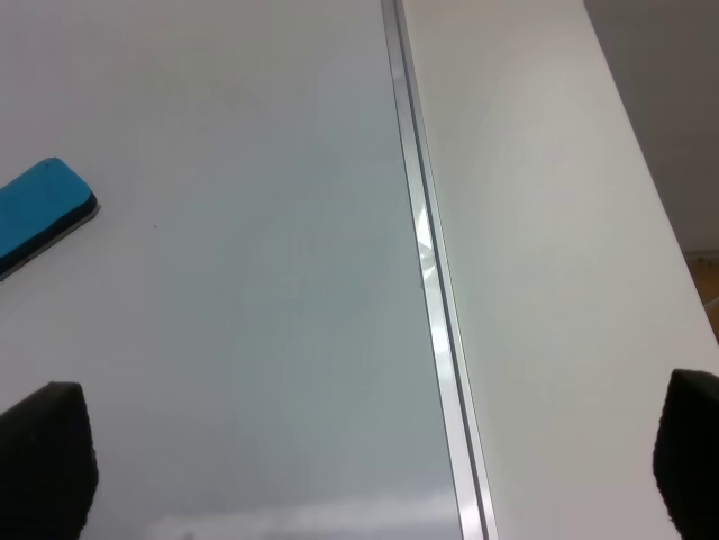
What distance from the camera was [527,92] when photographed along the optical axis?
1.857ft

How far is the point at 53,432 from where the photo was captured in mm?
107

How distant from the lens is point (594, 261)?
0.465 m

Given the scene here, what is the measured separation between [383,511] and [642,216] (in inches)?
10.98

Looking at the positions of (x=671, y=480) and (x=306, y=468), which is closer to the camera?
(x=671, y=480)

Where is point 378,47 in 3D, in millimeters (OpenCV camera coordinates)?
(18, -197, 593)

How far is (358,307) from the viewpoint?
0.445m

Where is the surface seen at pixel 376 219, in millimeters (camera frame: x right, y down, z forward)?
(14, -39, 487)

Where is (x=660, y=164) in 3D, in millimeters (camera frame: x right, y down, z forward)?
(455, -164, 1026)

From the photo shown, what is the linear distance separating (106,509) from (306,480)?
0.360 feet

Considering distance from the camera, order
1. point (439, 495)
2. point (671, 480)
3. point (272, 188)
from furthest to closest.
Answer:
point (272, 188) > point (439, 495) > point (671, 480)

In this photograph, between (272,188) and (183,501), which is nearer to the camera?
(183,501)

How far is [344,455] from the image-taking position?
0.389m

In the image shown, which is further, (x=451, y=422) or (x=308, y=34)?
(x=308, y=34)

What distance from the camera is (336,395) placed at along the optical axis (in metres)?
0.410

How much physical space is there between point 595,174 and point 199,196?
296mm

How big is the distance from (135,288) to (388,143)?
21.8cm

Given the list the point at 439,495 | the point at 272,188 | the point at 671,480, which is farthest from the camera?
the point at 272,188

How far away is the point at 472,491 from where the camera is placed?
37.8cm

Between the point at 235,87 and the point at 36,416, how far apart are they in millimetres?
493

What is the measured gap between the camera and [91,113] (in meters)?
0.547

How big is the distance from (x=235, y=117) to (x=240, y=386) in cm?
23.5

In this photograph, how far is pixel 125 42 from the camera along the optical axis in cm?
59.9
